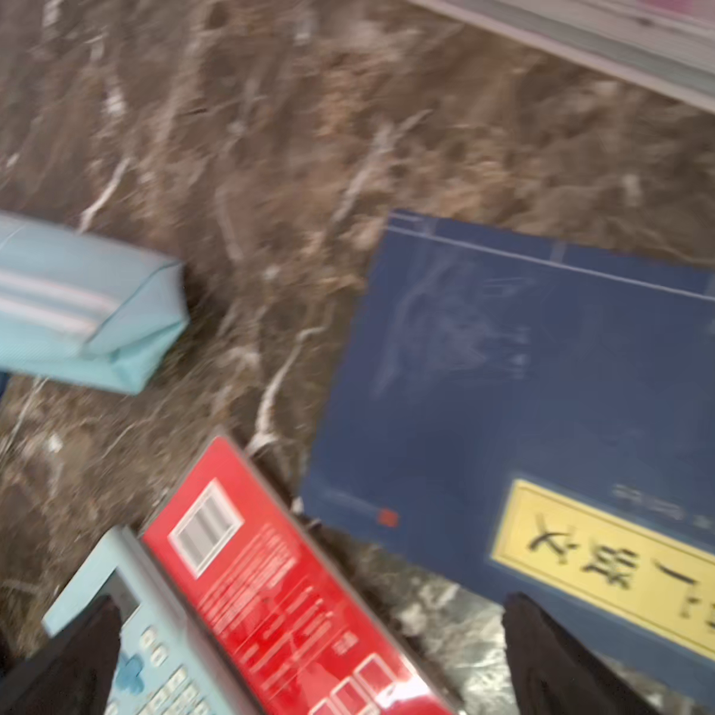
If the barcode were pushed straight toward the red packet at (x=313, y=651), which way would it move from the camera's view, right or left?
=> Right
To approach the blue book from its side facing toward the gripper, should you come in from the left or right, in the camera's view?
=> Left
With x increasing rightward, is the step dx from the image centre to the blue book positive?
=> Yes
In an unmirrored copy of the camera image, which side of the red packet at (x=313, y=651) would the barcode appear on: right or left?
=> Left
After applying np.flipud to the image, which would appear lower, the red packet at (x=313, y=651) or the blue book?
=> The blue book
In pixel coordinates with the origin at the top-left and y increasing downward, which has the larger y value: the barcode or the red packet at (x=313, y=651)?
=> The red packet
